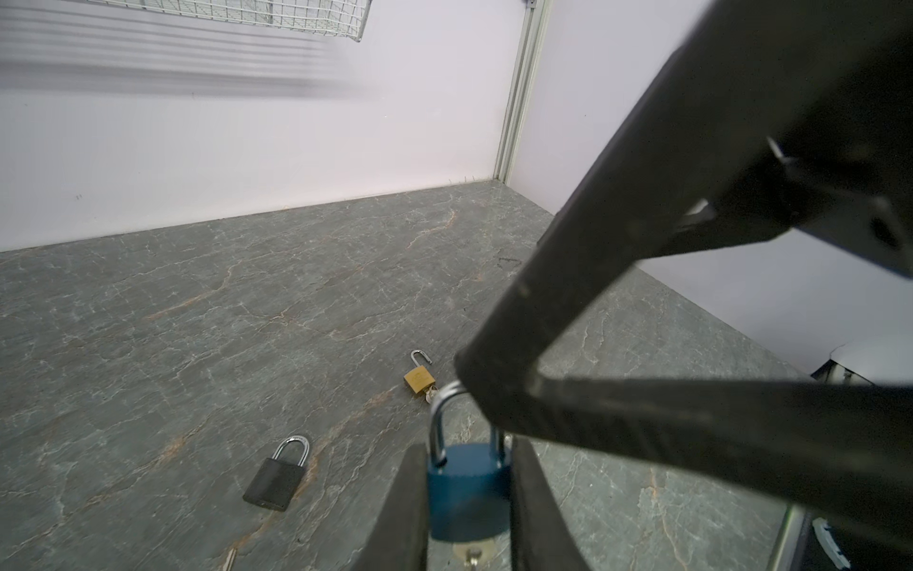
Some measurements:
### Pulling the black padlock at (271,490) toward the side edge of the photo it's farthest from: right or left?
right

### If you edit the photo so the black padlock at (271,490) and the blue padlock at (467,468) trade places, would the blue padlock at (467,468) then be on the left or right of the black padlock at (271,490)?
left

